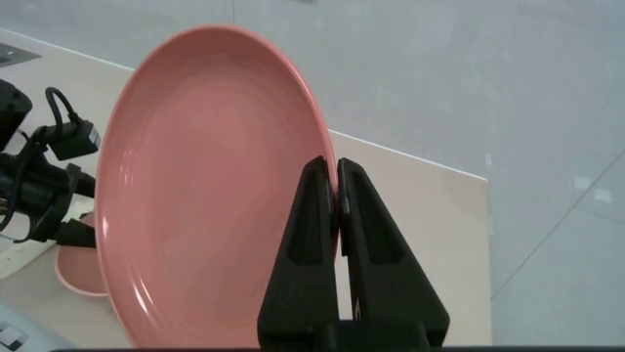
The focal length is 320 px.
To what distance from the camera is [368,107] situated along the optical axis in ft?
2.306

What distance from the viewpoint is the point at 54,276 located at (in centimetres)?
41.7

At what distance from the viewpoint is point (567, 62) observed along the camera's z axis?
1.659 ft

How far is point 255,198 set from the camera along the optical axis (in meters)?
0.160

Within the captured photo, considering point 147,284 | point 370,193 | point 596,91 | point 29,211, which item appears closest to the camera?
point 370,193

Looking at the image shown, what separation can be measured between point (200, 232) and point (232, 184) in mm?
36

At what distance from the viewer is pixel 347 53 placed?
0.654 metres

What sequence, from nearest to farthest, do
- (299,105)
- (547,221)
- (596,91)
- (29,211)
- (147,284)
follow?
1. (299,105)
2. (147,284)
3. (29,211)
4. (596,91)
5. (547,221)

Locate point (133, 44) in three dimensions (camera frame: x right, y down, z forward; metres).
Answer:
(-0.504, -0.381, 0.904)

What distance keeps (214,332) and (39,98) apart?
0.888m

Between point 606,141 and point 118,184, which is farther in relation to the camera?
point 606,141

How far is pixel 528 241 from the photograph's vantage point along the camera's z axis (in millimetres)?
726

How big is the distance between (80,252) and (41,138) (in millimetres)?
146

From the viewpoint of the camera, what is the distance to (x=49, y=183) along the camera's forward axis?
1.186 feet

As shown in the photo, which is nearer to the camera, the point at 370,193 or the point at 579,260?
the point at 370,193

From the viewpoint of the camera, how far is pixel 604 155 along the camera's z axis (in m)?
0.560

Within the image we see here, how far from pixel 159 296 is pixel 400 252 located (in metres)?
0.157

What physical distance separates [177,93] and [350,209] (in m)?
0.128

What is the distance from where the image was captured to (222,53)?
15.5 centimetres

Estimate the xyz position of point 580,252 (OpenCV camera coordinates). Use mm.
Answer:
(601, 167, 688)

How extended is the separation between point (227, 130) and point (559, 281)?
0.921m

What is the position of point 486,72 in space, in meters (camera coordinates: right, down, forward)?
(0.321, -0.188, 0.564)

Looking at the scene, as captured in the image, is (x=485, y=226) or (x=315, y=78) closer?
(x=485, y=226)
